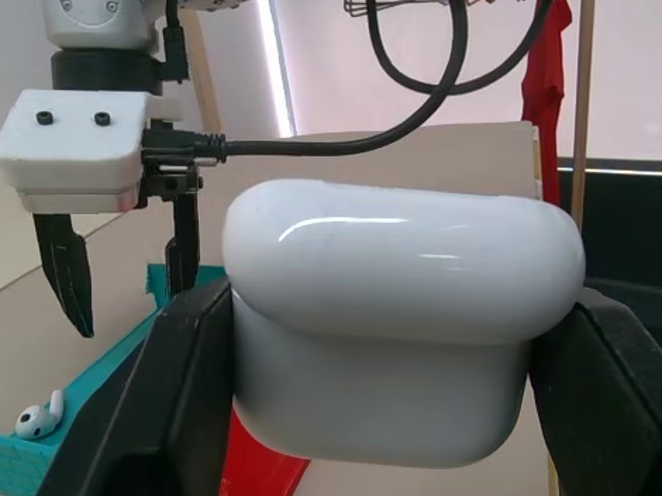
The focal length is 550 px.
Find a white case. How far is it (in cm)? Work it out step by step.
Pixel: (403, 337)
Opposite edges: (234, 312), (536, 338)
Size in the image = √((536 − 234)² + (338 − 312)²) = 303 px
Real size ≈ 4.5 cm
Distance from the camera = focal length × real size / size in the image = 550 × 4.5 / 303 = 8.2 cm
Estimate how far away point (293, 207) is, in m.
0.07
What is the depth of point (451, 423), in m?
0.09
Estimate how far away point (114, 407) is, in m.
0.06
